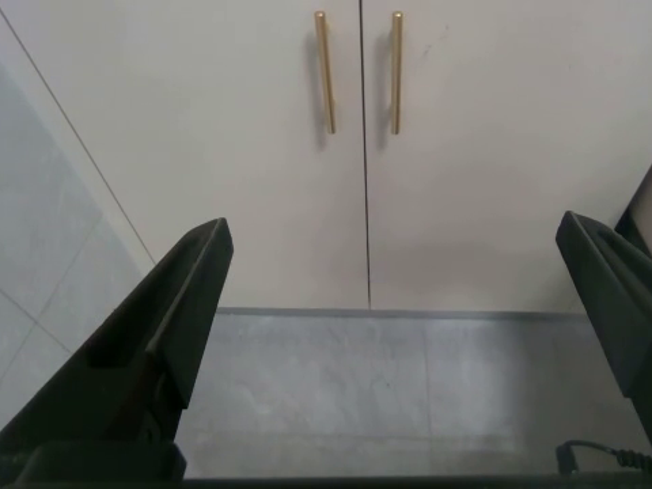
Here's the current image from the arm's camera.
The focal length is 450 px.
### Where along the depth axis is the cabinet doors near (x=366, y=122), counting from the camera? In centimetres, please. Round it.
59 cm

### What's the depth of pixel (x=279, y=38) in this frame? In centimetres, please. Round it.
51 cm

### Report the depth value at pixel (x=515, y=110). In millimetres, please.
550 mm

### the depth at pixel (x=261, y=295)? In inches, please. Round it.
37 in

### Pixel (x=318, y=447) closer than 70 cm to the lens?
no

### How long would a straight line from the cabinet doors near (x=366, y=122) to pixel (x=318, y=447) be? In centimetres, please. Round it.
65 cm

